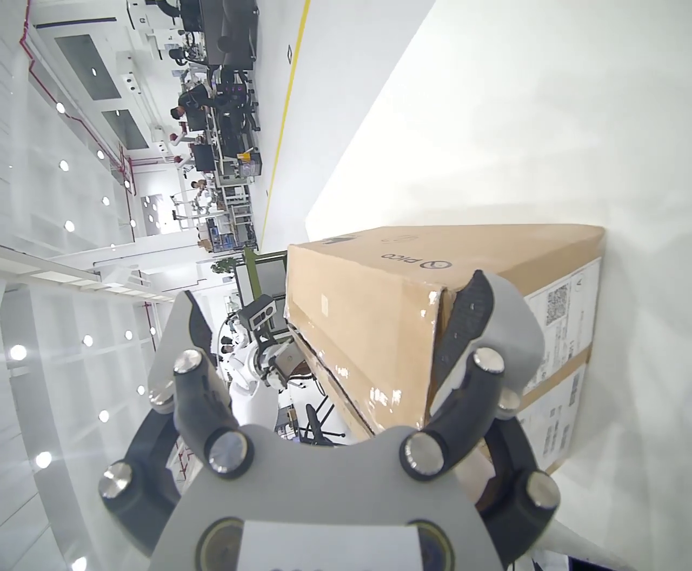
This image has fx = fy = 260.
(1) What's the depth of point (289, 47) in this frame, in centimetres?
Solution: Roughly 228.5 cm from the viewpoint.
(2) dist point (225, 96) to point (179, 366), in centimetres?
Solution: About 523.3 cm, straight-line.
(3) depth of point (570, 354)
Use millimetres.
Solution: Roughly 168 mm.
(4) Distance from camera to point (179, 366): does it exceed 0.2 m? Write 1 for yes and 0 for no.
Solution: 0
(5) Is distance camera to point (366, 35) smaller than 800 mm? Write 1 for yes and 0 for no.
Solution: 0
